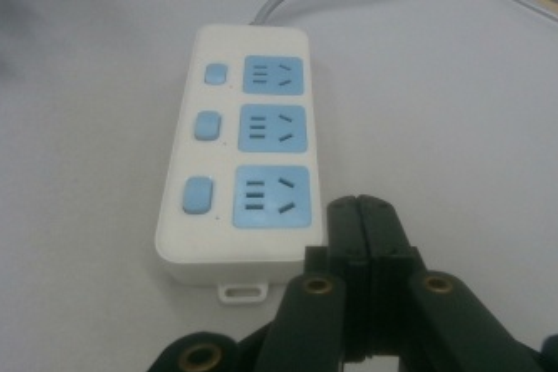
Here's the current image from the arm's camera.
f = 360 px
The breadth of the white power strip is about 6.9 cm.
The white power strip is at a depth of 15.7 cm.
